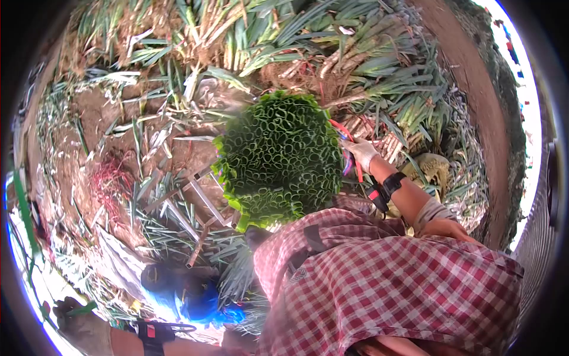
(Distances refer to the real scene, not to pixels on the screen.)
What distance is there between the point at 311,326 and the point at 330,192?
0.370 metres

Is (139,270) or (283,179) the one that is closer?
(283,179)

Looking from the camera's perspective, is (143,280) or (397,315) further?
(143,280)

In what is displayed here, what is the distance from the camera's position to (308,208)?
0.503m

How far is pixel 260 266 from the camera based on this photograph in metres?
0.545

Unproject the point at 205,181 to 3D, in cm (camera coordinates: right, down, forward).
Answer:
(-46.7, -2.5, 101.1)

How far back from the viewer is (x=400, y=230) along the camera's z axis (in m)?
0.372

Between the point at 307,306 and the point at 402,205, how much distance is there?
27.4 cm

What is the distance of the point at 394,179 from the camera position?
13.39 inches

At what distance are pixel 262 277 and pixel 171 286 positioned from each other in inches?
39.81

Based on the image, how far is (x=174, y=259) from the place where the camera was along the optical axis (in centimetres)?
111.2

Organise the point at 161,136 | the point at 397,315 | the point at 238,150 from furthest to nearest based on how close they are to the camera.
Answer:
the point at 161,136
the point at 238,150
the point at 397,315

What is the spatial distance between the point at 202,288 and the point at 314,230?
119.2 centimetres

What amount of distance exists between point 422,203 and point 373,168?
14.5 centimetres

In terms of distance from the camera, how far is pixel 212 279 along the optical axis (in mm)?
1140

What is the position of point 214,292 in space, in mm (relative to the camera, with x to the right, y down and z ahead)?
(-515, 784, 1101)

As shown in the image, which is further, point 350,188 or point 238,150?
point 350,188

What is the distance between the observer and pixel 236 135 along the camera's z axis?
44.2 cm

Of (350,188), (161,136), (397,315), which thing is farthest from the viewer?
(350,188)

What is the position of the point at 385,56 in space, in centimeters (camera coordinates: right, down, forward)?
(48.6, -61.8, 61.5)

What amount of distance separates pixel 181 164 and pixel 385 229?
3.434ft

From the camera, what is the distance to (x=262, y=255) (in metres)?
0.559

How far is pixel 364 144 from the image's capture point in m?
0.397
